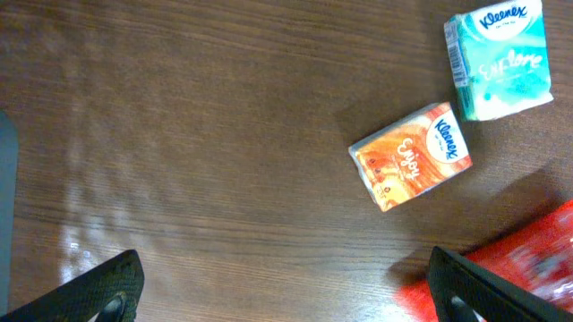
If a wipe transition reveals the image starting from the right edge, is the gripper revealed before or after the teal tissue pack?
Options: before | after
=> after
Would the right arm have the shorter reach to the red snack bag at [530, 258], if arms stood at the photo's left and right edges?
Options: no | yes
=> yes
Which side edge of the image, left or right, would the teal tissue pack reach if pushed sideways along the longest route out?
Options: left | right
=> left
